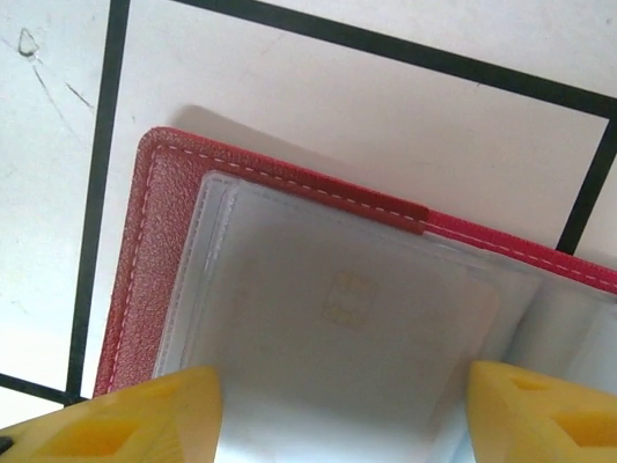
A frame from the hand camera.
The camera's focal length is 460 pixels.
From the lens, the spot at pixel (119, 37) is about 3.6 inches away.
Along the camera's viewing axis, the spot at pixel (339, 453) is 4.0 inches out.
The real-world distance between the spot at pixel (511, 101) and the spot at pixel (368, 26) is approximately 1.2 inches.
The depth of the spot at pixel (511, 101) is 3.3 inches.
